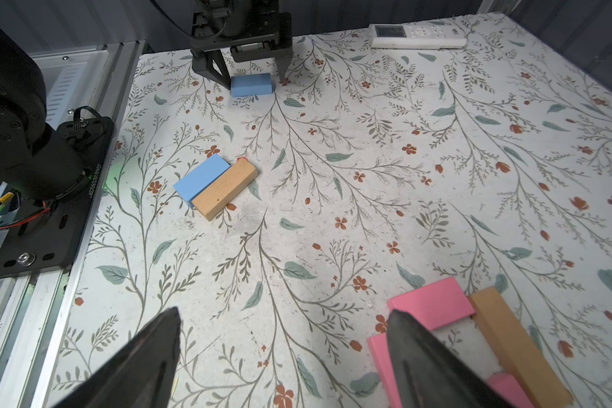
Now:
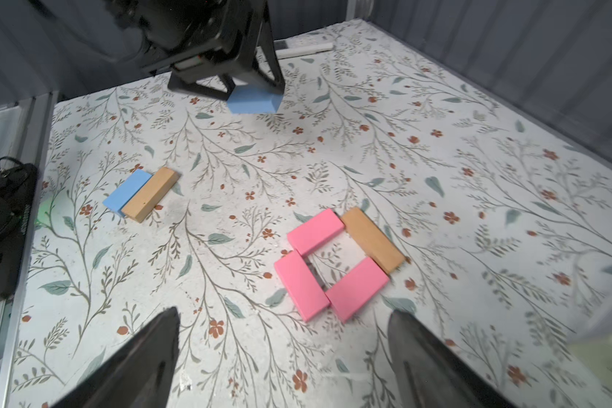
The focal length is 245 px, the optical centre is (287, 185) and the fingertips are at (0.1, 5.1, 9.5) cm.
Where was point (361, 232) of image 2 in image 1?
[501, 332]
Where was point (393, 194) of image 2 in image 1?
[545, 280]
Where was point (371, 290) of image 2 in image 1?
out of view
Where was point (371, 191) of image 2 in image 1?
[510, 266]
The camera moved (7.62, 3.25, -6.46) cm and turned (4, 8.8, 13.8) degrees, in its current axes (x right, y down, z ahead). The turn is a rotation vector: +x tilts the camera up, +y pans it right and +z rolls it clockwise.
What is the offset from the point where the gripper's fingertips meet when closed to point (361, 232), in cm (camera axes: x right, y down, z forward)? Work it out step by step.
Match in image 1: (501, 332)
Lens distortion: small
With the camera's turn undone = (501, 332) rotated by (-4, -8.8, -13.8) degrees = (475, 289)
Shift in x = 475 - 361 = 114 px
Pixels from centre = 475 - 287 = 188 px
Depth = (focal length * move right - pixels from centre * move ahead) / shift = (245 * 7.62 - 188 * (-6.46)) / 114 = (1866.9 - (-1214.48)) / 114 = 3081.38 / 114 = 27.0 cm
Right of the camera: about 8.2 cm
Down from the camera: about 4.8 cm
Offset = (right, down, depth) - fingertips = (8.2, 4.8, 27.0) - (0.1, 5.1, 9.5) = (8.1, -0.3, 17.5) cm
Is that point where the fingertips would close? no
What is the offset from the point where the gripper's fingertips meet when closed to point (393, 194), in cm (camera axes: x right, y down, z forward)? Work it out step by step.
Match in image 1: (545, 280)
Lens distortion: small
With the camera's turn undone = (545, 280) rotated by (-4, -8.8, -13.8) degrees = (495, 232)
Shift in x = 495 - 393 = 102 px
Pixels from centre = 495 - 287 = 208 px
Depth = (focal length * move right - pixels from centre * move ahead) / shift = (245 * 7.62 - 208 * (-6.46)) / 102 = (1866.9 - (-1343.68)) / 102 = 3210.58 / 102 = 31.5 cm
Right of the camera: about 13.8 cm
Down from the camera: about 1.0 cm
Offset = (right, down, depth) - fingertips = (13.8, 1.0, 31.5) - (0.1, 5.1, 9.5) = (13.7, -4.1, 22.0) cm
Is that point where the fingertips would close? no
